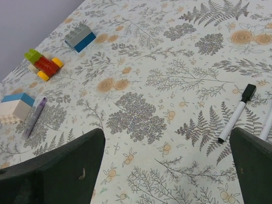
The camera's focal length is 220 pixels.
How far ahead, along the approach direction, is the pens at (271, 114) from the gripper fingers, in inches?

Estimated 4.1 in.

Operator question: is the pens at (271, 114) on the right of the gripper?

yes

